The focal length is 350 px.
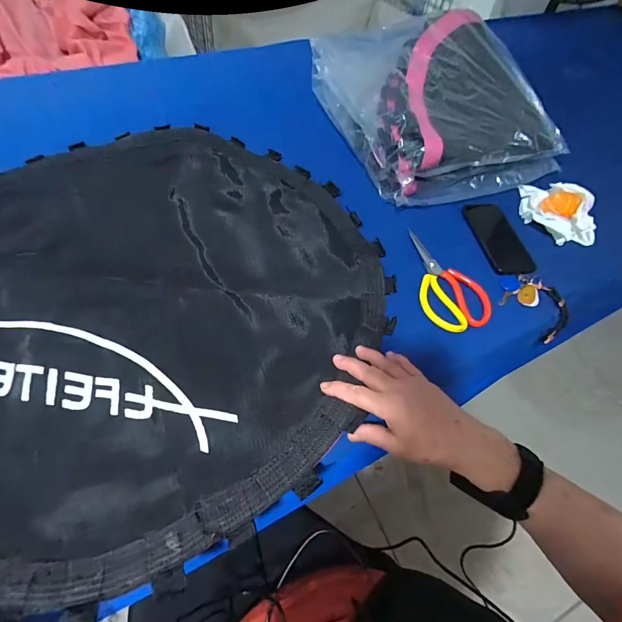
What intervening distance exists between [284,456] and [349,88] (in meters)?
0.706

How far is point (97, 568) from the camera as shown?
13.53 inches

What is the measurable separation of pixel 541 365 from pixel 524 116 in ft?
3.389

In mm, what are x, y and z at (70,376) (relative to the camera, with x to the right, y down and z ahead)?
(-302, 83, 439)

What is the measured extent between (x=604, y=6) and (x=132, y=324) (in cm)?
228.8

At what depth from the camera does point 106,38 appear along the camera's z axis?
127.3cm

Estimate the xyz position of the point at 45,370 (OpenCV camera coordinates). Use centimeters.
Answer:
(-33.2, 7.4, 43.7)

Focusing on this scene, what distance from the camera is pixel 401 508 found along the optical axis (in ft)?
3.473

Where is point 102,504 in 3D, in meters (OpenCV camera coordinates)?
(-0.222, 0.207, 0.372)

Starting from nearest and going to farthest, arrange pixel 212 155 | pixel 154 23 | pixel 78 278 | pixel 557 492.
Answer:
pixel 557 492 < pixel 78 278 < pixel 212 155 < pixel 154 23

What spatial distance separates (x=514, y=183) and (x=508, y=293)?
0.281 m

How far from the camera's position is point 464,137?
623mm

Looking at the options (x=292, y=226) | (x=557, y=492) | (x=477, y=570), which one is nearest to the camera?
(x=557, y=492)

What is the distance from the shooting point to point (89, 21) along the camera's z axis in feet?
4.072

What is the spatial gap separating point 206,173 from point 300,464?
54.4 cm

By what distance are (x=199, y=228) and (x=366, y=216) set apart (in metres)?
0.308

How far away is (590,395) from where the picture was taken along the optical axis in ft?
4.543

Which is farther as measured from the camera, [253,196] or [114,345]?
[253,196]

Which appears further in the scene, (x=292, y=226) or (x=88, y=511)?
(x=292, y=226)

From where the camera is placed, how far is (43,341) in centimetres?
46.0

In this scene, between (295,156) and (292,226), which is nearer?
(292,226)

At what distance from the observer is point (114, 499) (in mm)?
374

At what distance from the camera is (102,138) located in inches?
27.24
